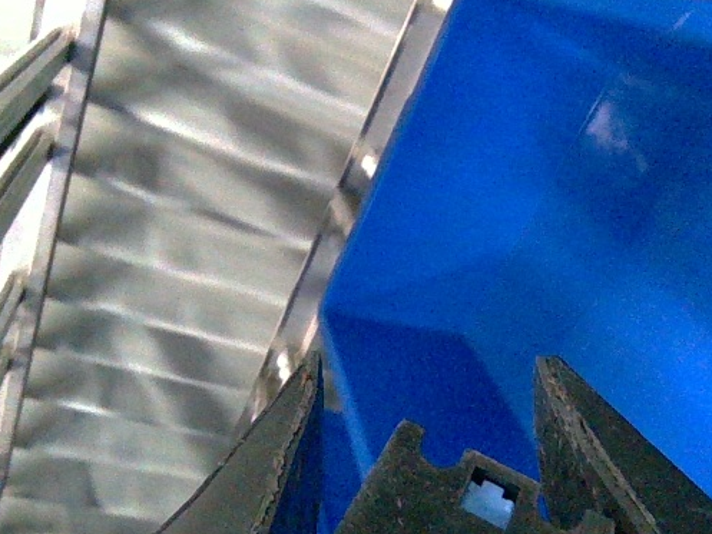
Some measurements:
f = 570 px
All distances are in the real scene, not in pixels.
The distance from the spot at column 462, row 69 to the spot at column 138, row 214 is 29.1 inches.
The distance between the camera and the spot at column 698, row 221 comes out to 14.5 inches.
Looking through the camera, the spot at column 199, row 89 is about 36.1 inches away.
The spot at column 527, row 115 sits 17.8 inches from the camera.
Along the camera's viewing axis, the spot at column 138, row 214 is 39.4 inches out.
